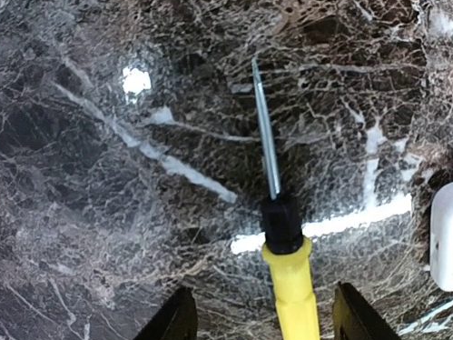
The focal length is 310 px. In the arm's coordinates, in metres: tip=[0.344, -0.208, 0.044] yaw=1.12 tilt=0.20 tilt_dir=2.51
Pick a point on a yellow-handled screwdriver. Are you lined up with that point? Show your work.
Yellow-handled screwdriver: at (287, 247)
Spot straight below the gripper: (264, 270)
Gap right in the image ≈ 0.008 m
Gap up in the image ≈ 0.012 m
Image right, in the arm's axes = (cos(yaw), sin(yaw)) = (cos(1.12), sin(1.12)) = (0.436, 0.900)
Image up, in the arm's axes = (-sin(yaw), cos(yaw)) = (-0.900, 0.436)
Move = gap right × image right + gap up × image up = 0.008 × (0.436, 0.900) + 0.012 × (-0.900, 0.436) = (-0.007, 0.012) m
Goal = tip + move = (0.344, -0.208) + (-0.007, 0.012) = (0.337, -0.196) m
Length of the move = √((-0.007)² + 0.012²) = 0.014 m
Lined up (within 0.02 m)? 0.014 < 0.02, so yes
